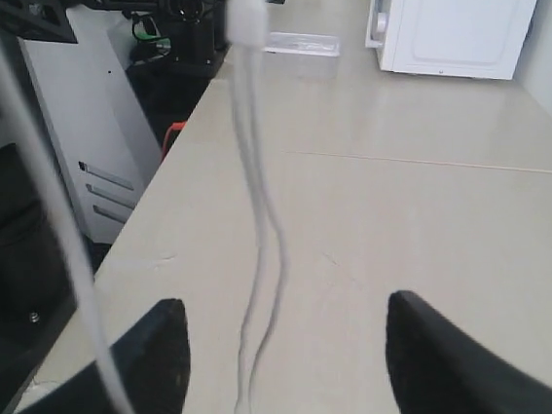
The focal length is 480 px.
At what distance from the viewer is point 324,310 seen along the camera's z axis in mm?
536

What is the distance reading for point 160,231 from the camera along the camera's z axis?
63.6 centimetres

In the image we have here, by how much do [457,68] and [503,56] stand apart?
102 millimetres

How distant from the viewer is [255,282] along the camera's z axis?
56.1 cm

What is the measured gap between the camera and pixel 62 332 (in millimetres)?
498

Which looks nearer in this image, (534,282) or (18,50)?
(534,282)

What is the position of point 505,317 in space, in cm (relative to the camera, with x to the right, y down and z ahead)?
(25.4, 12.2, 53.7)

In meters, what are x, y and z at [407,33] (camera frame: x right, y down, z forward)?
(0.299, -0.394, 1.086)

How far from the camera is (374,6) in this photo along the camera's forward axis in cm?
113.6

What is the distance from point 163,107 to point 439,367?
1.317m

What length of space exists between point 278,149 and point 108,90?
0.676m

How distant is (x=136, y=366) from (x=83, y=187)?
4.833 ft

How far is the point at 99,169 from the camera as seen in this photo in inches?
55.35

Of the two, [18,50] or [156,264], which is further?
[18,50]

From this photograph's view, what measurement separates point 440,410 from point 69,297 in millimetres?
495

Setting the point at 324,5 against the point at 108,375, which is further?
the point at 324,5

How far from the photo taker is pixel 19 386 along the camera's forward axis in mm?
445

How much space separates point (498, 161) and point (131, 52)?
3.205 feet

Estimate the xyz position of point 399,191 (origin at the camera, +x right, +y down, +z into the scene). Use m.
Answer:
(0.190, -0.024, 0.737)

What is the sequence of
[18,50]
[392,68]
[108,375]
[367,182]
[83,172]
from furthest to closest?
1. [83,172]
2. [18,50]
3. [392,68]
4. [367,182]
5. [108,375]

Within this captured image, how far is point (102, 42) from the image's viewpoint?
4.027 feet

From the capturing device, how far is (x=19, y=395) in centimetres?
43.9

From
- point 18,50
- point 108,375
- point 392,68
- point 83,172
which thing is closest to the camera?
point 108,375
